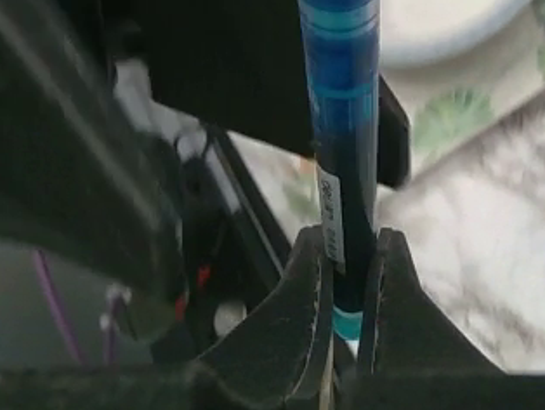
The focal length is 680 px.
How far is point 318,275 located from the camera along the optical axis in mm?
114

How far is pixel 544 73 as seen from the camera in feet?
1.57

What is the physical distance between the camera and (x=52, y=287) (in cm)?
70.7

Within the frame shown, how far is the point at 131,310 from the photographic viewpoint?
0.63 meters

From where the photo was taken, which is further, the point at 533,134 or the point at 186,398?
the point at 533,134

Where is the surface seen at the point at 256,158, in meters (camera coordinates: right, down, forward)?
(-0.013, -0.042, 0.625)

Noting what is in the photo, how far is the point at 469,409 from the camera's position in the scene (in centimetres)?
3.2

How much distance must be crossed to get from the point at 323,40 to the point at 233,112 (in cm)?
6.1

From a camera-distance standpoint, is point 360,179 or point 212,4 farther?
point 212,4

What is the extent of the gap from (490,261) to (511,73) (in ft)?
0.50

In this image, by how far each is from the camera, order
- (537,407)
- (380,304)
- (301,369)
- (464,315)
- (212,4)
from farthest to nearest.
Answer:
(464,315) > (212,4) > (380,304) > (301,369) > (537,407)

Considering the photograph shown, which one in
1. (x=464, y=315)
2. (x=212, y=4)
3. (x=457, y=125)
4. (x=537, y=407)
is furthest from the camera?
(x=457, y=125)

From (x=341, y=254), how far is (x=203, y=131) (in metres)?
0.57

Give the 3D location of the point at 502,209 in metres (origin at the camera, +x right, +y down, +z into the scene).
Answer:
(0.160, 0.004, 0.460)

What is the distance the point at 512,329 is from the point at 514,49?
0.724ft

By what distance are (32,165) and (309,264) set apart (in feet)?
0.15

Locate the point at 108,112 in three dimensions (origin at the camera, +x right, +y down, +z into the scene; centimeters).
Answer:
(-2.1, -1.2, 9.3)

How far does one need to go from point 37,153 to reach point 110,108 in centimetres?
1.6

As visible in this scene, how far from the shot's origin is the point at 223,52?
0.14 meters

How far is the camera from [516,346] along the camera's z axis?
1.359ft

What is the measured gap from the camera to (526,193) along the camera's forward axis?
0.45 metres

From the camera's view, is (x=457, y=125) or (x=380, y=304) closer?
(x=380, y=304)

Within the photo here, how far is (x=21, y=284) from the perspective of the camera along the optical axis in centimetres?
74.2
